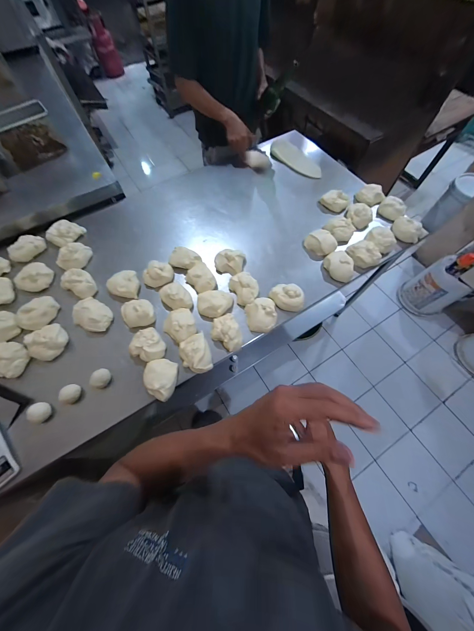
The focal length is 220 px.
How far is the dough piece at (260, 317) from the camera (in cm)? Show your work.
Opposite edges: (260, 297), (260, 333)
Real size ≈ 12.0 cm
Size in pixels = 333 - 297 = 36 px
Distance from the camera = focal length · real size / size in pixels = 220 · 12.0 / 36 = 73.3 cm
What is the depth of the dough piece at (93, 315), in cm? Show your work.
Opposite edges: (72, 315), (113, 315)
Real size ≈ 14.0 cm
Size in pixels = 113 - 72 = 41 px
Distance from the camera = focal length · real size / size in pixels = 220 · 14.0 / 41 = 75.1 cm
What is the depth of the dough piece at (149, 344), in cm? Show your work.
Opposite edges: (128, 346), (166, 346)
Real size ≈ 11.8 cm
Size in pixels = 166 - 128 = 38 px
Distance from the camera = focal length · real size / size in pixels = 220 · 11.8 / 38 = 68.3 cm
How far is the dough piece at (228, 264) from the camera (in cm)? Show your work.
Opposite edges: (214, 262), (246, 262)
Real size ≈ 11.9 cm
Size in pixels = 246 - 214 = 32 px
Distance from the camera = focal length · real size / size in pixels = 220 · 11.9 / 32 = 81.8 cm
